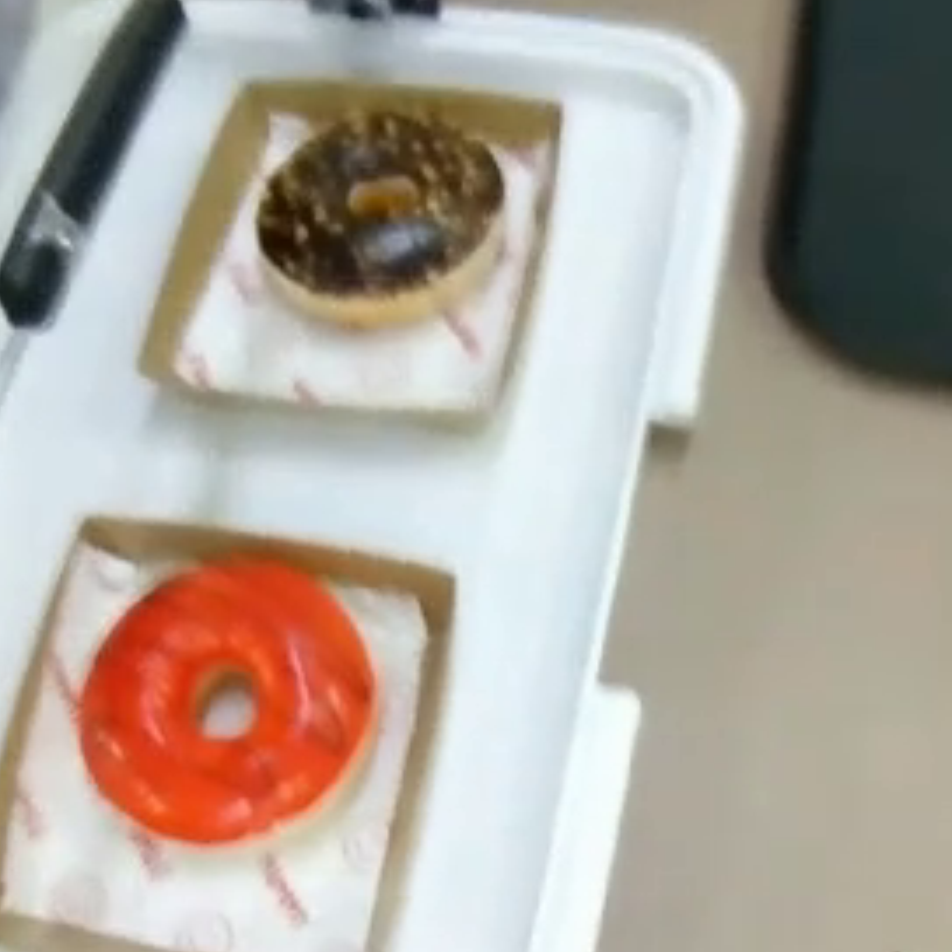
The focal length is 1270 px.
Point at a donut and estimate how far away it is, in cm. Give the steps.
Position in the image: (260, 631)
Opposite edges: (84, 765), (364, 645)
Size in pixels = √((364 - 84)² + (765 - 645)²) = 305 px
Physical size ≈ 9.3 cm
Depth = focal length · physical size / size in pixels = 1270 · 9.3 / 305 = 38.7 cm
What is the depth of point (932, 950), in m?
0.369
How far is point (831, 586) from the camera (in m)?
0.412
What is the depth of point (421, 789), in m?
0.391
